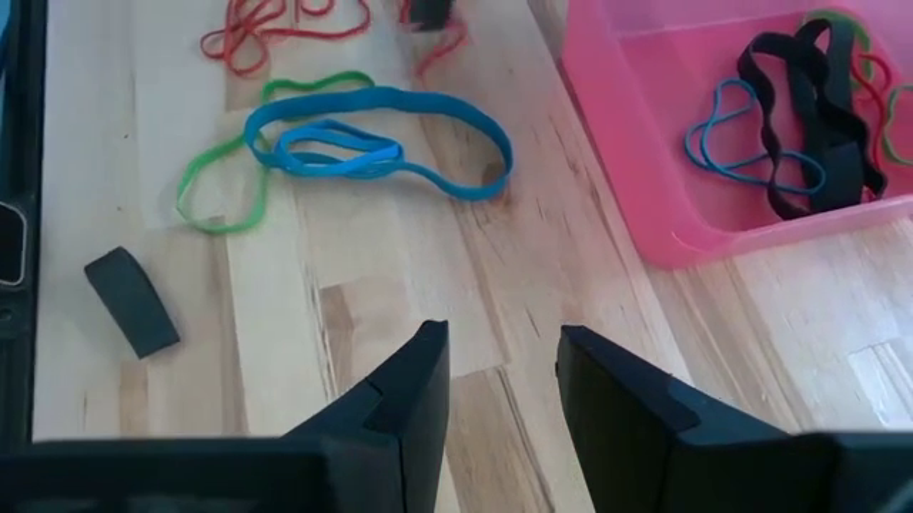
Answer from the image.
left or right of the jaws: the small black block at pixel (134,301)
left
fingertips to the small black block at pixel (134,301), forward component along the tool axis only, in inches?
4.0
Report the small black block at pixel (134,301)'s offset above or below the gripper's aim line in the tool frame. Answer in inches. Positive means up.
-1.6
